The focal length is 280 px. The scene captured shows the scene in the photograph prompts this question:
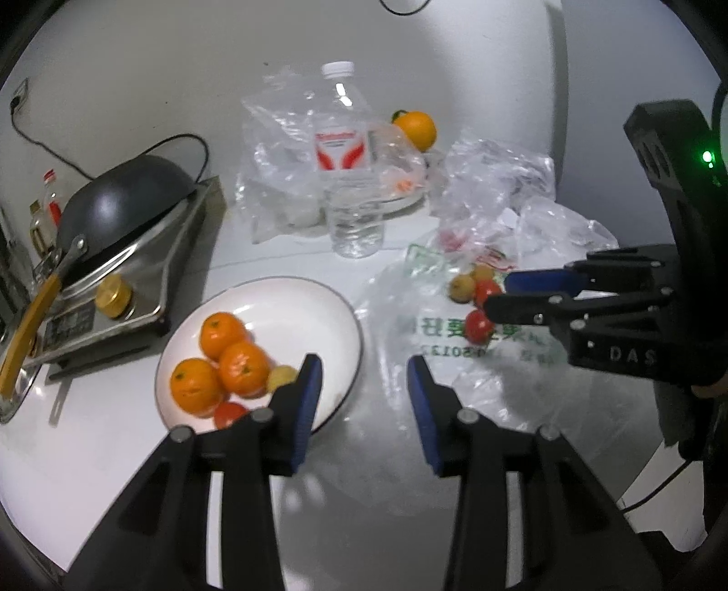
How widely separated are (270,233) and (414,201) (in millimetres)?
224

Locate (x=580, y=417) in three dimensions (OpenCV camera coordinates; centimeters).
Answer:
(16.4, 9.3, 14.6)

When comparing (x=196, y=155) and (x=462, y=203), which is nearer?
(x=462, y=203)

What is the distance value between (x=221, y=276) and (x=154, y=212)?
144mm

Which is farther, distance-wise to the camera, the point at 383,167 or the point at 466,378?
the point at 383,167

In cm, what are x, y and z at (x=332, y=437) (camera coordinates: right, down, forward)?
(-1.9, 9.5, 16.6)

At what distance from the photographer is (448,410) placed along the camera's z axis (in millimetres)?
82

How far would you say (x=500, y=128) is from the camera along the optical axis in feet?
1.97

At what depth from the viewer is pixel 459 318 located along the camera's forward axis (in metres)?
0.24

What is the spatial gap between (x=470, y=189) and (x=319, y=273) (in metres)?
0.20

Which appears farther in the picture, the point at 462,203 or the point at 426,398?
the point at 462,203

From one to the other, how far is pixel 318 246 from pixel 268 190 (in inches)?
3.99

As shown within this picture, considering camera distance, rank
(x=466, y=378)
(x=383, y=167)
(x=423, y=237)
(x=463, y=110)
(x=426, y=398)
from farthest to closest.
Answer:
(x=463, y=110) > (x=383, y=167) > (x=423, y=237) > (x=466, y=378) > (x=426, y=398)

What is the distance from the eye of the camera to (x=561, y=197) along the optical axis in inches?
20.81

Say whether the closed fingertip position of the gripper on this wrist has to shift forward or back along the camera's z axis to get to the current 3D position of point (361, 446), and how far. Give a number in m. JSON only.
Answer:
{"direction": "forward", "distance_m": 0.030}

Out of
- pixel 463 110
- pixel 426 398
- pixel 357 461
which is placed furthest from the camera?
pixel 463 110

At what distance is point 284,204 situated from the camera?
356 millimetres

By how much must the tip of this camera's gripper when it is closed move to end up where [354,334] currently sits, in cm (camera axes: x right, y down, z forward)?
(-0.5, -0.6, 7.0)

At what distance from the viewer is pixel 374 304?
0.25 meters

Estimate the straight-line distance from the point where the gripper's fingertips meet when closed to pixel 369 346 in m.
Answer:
0.09

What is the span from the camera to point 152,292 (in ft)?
0.67

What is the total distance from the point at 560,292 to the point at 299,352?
19.1cm

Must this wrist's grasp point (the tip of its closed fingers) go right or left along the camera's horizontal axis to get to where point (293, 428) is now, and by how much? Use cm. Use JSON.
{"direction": "left", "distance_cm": 2.0}

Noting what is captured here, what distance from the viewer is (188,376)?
160mm

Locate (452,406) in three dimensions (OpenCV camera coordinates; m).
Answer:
(0.030, 0.037, 0.084)

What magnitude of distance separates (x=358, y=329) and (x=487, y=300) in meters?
0.09

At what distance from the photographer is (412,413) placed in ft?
0.58
